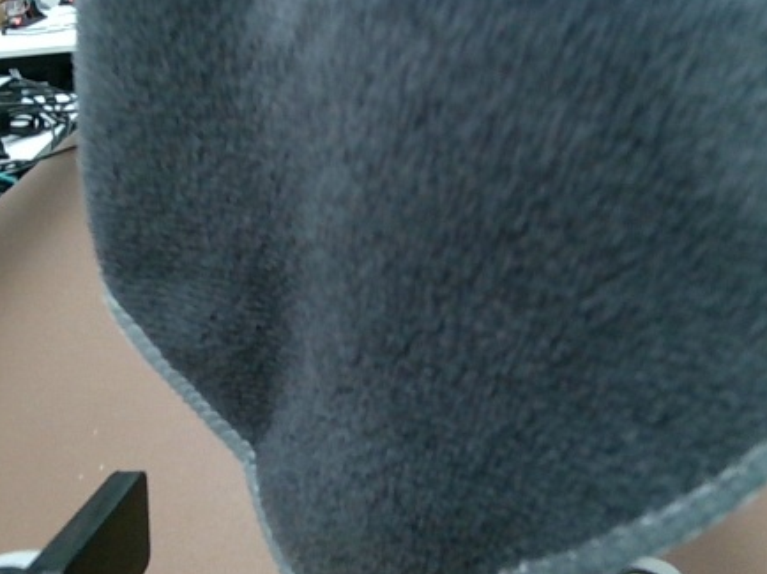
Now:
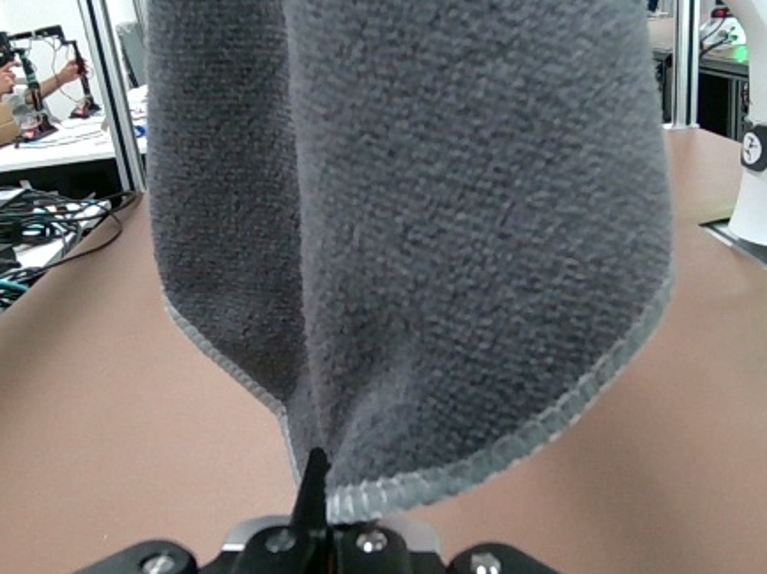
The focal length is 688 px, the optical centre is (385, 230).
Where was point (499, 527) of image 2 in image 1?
hidden
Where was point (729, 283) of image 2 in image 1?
hidden
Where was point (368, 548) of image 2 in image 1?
on the gripper
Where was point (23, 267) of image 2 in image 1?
[11, 159]
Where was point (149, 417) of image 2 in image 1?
hidden
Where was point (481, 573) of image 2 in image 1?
on the gripper
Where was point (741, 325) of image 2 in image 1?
hidden
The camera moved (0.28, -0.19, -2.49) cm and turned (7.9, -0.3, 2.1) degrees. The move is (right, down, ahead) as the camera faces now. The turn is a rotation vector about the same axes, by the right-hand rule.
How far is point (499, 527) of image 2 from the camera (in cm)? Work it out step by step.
Same point in image 1: hidden, so can't triangulate
Depth ≈ 44.7 cm
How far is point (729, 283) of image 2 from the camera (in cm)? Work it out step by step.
Same point in image 1: hidden, so can't triangulate
Depth ≈ 73.8 cm
